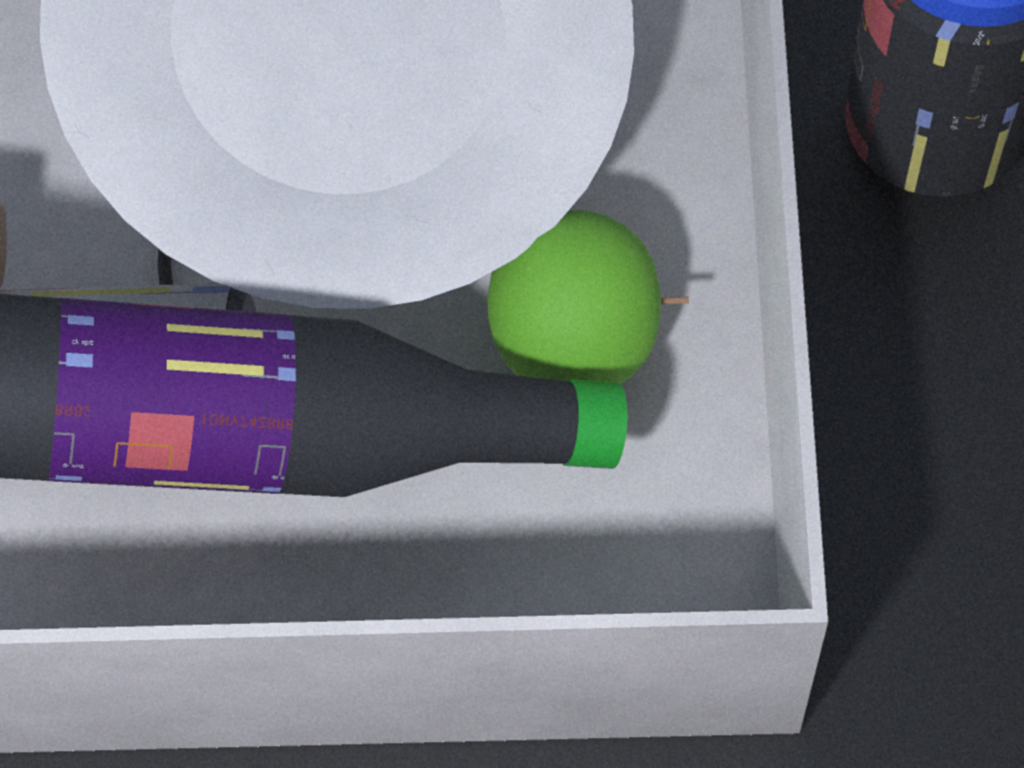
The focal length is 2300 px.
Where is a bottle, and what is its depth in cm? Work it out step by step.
Pixel: (267, 402)
Edge pixels: (305, 494), (316, 317)
Size in pixels = √((316 − 305)² + (494 − 317)²) = 177 px
Actual size ≈ 5.8 cm
Depth = focal length × actual size / size in pixels = 2300 × 5.8 / 177 = 75.4 cm
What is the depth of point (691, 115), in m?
0.902
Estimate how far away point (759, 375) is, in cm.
85.4
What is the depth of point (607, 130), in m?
0.823
